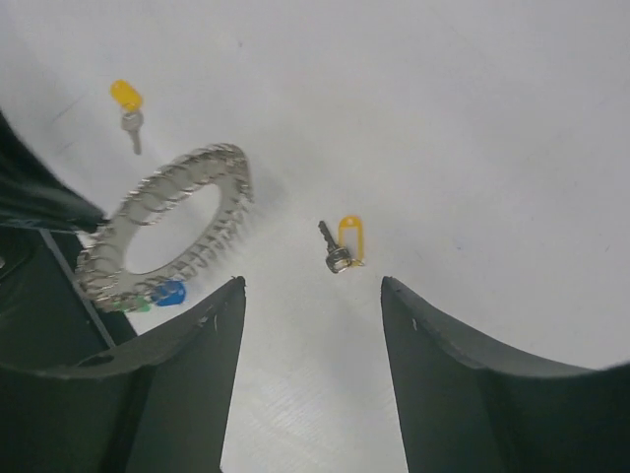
If the yellow tag located at (350, 224) slid into the yellow key located at (121, 91), which way would the yellow key located at (121, 91) get knocked from the camera's view, right or left?
Answer: left
With the picture turned half a revolution, where would the yellow key located at (121, 91) lie relative to the gripper, right or left?
Answer: right
